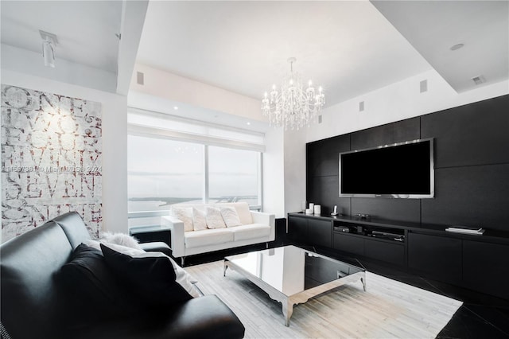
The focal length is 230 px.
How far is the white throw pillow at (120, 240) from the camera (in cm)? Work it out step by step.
Edge pixels: (99, 236), (139, 244)
Real size ≈ 33.1 cm
Size in pixels = √((139 − 99)² + (244 − 236)²) = 41 px
Distance from the camera = focal length × real size / size in pixels = 230 × 33.1 / 41 = 185.7 cm
